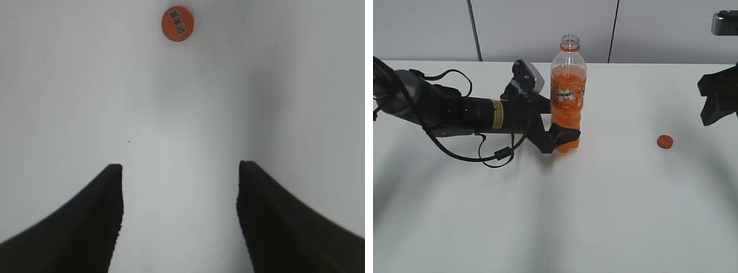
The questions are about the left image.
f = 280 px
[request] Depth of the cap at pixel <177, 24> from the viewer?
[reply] 24.6 centimeters
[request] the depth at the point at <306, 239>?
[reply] 6.7 centimeters
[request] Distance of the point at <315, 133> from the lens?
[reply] 27.2 centimeters
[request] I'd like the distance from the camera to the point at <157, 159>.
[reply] 27.9 centimeters
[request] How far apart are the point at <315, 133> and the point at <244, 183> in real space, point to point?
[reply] 19.5 centimeters
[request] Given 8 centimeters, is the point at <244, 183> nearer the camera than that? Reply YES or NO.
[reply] NO
